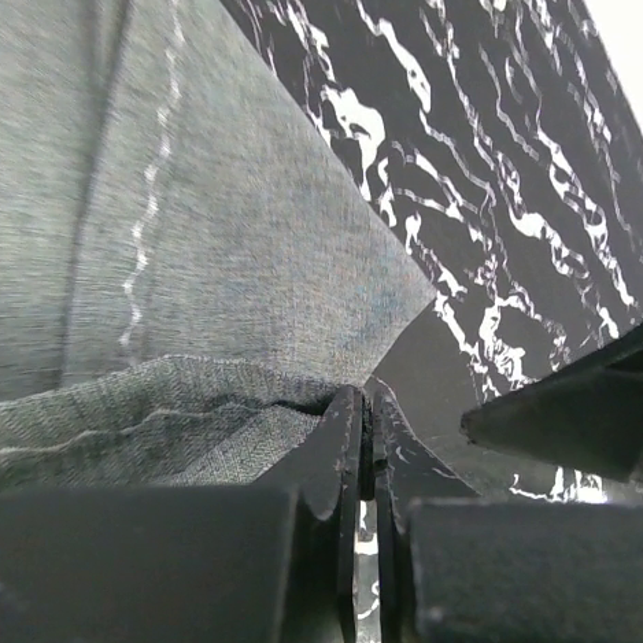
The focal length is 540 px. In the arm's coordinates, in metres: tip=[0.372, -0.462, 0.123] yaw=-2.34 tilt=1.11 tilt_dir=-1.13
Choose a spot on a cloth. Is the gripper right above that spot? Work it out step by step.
Cloth: at (147, 206)
Going straight down, the gripper lands at: (234, 402)
Offset right in the picture ≈ -0.043 m
Offset up in the picture ≈ 0.077 m
Picture right, in the arm's axes = (cos(yaw), sin(yaw)) = (cos(-2.34), sin(-2.34)) = (-0.696, -0.718)
Picture up, in the arm's axes = (-sin(yaw), cos(yaw)) = (0.718, -0.696)
Move = offset right × picture right + offset up × picture up = -0.043 × (-0.696, -0.718) + 0.077 × (0.718, -0.696) = (0.085, -0.023) m
Goal = tip + move = (0.372, -0.462) + (0.085, -0.023) = (0.457, -0.485) m
Distance to move = √(0.085² + (-0.023)²) = 0.088 m
Lined up (within 0.02 m)? 0.088 ≥ 0.02, so no
